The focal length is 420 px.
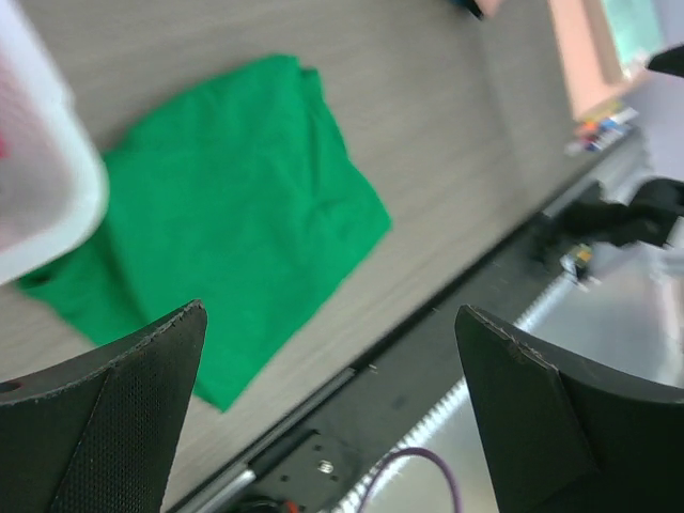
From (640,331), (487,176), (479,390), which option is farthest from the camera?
(640,331)

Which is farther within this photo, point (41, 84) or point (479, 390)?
point (41, 84)

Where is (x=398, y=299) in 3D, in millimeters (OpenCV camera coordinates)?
(61, 45, 463)

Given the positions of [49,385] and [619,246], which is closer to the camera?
[49,385]

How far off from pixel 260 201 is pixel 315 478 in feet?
0.888

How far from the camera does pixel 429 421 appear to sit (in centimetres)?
49.4

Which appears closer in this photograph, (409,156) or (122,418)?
(122,418)

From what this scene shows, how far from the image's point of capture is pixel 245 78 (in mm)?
318

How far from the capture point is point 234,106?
31.4cm

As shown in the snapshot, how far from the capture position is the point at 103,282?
0.283 metres

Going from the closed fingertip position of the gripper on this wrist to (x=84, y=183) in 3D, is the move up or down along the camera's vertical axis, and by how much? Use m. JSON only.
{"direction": "up", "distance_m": 0.056}

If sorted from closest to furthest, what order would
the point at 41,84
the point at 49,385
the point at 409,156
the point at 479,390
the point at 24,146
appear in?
1. the point at 49,385
2. the point at 479,390
3. the point at 41,84
4. the point at 24,146
5. the point at 409,156

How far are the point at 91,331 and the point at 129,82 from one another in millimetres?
182

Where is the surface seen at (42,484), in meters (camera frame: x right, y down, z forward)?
(-0.048, 0.036, 0.066)

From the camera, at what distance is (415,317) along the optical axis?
480mm

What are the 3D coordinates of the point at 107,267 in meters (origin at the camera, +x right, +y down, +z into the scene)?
(-0.160, 0.006, 0.283)

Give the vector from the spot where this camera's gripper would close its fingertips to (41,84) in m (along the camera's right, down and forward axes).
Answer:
(-0.138, -0.099, 0.044)

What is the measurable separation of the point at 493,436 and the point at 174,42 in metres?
0.344

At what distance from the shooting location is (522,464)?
0.097 metres

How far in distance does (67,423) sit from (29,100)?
19.3 cm

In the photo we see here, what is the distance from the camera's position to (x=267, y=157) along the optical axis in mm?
336

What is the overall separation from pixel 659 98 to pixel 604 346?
45.7 centimetres

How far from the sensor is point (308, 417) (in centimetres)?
40.2

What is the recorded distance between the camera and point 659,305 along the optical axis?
2.919 ft

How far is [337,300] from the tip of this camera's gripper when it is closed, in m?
0.269

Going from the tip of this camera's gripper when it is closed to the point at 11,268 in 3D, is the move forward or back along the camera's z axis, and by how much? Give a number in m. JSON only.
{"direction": "forward", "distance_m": 0.039}

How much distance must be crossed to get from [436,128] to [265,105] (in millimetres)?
233
